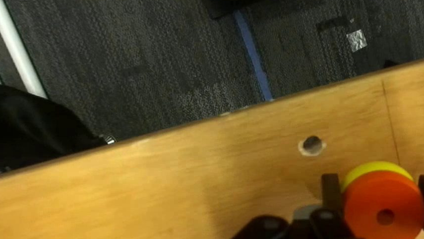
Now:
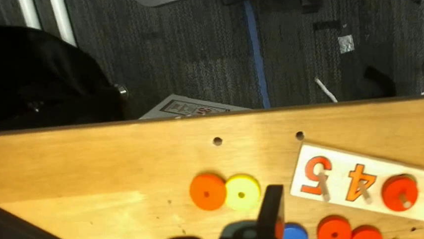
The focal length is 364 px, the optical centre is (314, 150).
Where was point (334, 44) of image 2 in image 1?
[344, 43]
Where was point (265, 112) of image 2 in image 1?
[393, 70]
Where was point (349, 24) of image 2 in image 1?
[357, 17]
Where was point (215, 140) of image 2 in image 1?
[308, 143]
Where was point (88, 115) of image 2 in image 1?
hidden
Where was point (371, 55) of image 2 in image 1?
[387, 48]
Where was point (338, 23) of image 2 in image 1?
[344, 18]
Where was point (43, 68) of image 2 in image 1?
[9, 130]
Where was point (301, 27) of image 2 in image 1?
[304, 30]
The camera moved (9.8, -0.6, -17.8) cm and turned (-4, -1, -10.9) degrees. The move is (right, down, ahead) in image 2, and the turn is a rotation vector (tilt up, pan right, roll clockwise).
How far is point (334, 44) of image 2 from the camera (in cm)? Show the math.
Match in image 1: (344, 43)
Lens distortion: small
Corrected for the turn = (344, 43) rotated by (4, 1, 10.9) degrees = (374, 23)
Disparity in x = 374 - 334 = 40 px
Pixels from centre = 374 - 314 = 60 px
Depth = (focal length × move right - pixels from centre × move ahead) / disparity = (364 × 9.8 - 60 × (-17.8)) / 40 = (3567.2 - (-1068)) / 40 = 4635.2 / 40 = 115.9 cm
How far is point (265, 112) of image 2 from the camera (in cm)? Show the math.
Match in image 1: (393, 70)
Lens distortion: small
Corrected for the turn = (393, 70) rotated by (4, 1, 10.9) degrees = (417, 60)
Disparity in x = 417 - 265 = 152 px
Pixels from centre = 417 - 314 = 103 px
Depth = (focal length × move right - pixels from centre × move ahead) / disparity = (364 × 9.8 - 103 × (-17.8)) / 152 = (3567.2 - (-1833.4)) / 152 = 5400.6 / 152 = 35.5 cm
